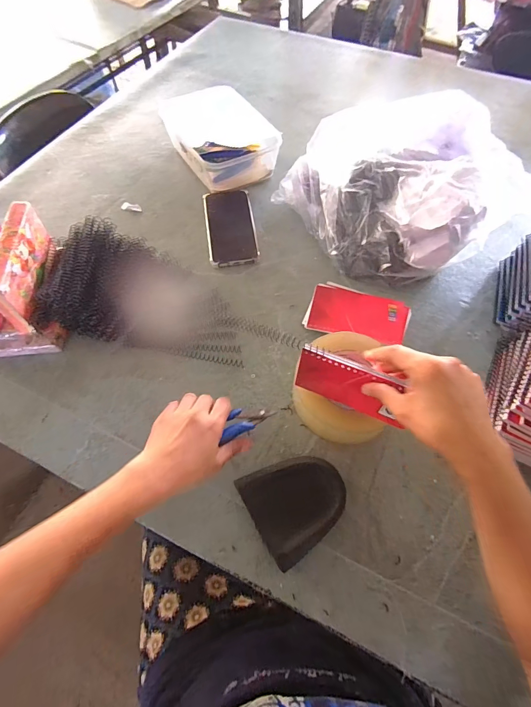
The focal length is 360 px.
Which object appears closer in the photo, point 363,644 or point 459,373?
point 459,373

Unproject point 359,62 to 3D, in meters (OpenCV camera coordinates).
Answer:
(0.251, -0.774, 0.943)

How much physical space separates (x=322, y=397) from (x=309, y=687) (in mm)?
288

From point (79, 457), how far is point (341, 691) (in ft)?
1.236

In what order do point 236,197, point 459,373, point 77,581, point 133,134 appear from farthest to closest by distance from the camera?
1. point 77,581
2. point 133,134
3. point 236,197
4. point 459,373

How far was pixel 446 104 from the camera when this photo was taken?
550 millimetres

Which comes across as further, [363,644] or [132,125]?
[132,125]

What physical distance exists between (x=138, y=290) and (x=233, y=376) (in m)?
0.193

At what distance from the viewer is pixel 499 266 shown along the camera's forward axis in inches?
22.44

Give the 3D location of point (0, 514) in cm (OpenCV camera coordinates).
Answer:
(-97.8, 59.7, 131.2)

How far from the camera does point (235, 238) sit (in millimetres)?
600

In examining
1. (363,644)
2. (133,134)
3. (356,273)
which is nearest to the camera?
(363,644)

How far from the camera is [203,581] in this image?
1.630 feet

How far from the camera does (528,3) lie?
4.997 ft

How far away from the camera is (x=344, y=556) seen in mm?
384

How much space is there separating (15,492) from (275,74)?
160.3 cm

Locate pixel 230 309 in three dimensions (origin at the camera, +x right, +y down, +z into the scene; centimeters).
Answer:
(-5.3, -6.7, 53.9)

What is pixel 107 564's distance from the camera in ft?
4.021

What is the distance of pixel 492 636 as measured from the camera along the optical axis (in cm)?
34.9

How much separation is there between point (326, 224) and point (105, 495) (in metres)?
0.486

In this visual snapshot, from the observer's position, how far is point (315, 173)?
1.975 feet

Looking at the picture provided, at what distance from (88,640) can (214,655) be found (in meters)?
1.042

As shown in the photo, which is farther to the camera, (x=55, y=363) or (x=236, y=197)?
(x=236, y=197)
